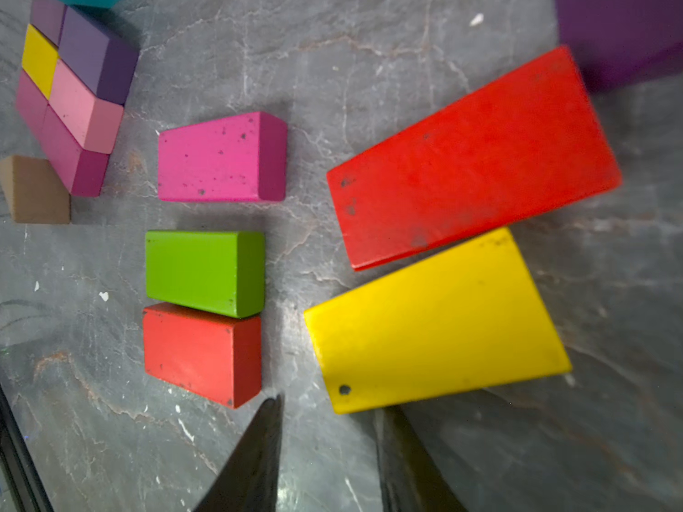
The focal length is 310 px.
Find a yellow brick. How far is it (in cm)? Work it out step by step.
Position in the image: (435, 319)
Edge pixels: (325, 382), (540, 297)
Span in the image = √((540 - 325)² + (382 - 297)²) = 231 px
Real span ≈ 6.0 cm
Depth = focal length × real span / span in the image = 310 × 6.0 / 231 = 8.1 cm
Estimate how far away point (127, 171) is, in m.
0.176
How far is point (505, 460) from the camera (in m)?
0.080
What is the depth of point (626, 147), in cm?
6.7
